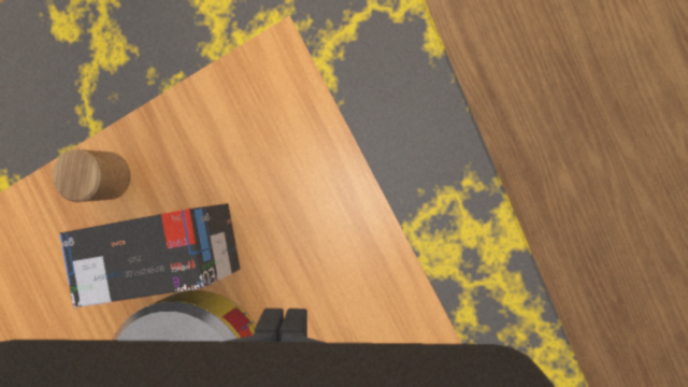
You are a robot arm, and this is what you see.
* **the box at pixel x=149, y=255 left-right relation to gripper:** left
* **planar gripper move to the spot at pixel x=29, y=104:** 17.7 cm to the left / 9.0 cm up
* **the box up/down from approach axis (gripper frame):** 1.2 cm up
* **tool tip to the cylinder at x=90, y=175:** 16.0 cm
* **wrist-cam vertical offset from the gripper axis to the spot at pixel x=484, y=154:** 6.1 cm up
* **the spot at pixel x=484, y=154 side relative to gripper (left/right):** right
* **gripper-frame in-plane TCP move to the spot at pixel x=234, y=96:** 4.3 cm to the left / 9.3 cm up
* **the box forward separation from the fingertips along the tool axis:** 6.8 cm
